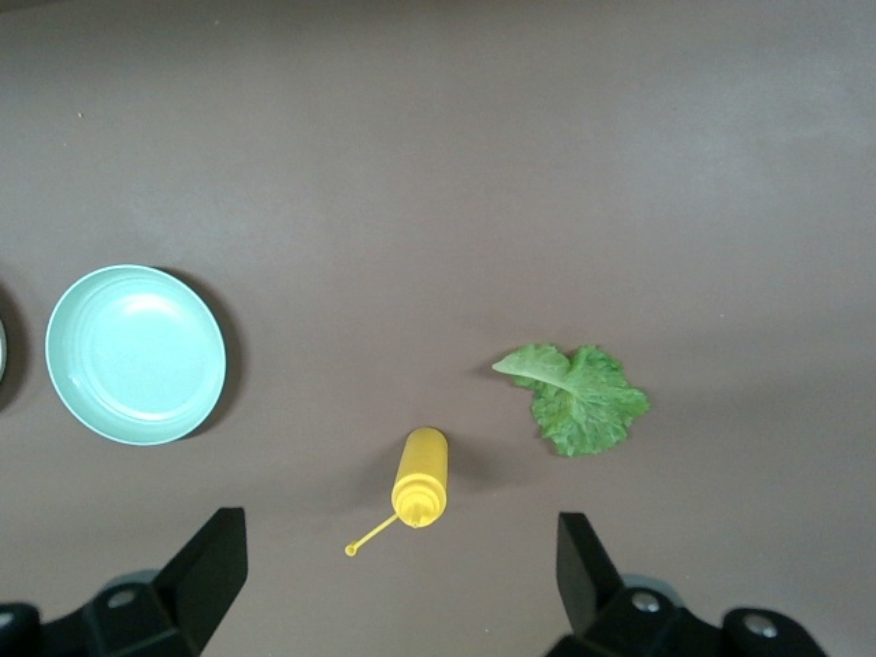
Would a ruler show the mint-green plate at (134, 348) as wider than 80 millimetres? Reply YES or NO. YES
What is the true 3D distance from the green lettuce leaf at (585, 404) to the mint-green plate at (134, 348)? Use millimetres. around 497 millimetres
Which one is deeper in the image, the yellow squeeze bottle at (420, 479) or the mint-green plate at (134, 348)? the mint-green plate
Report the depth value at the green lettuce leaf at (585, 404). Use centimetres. around 56.1 centimetres
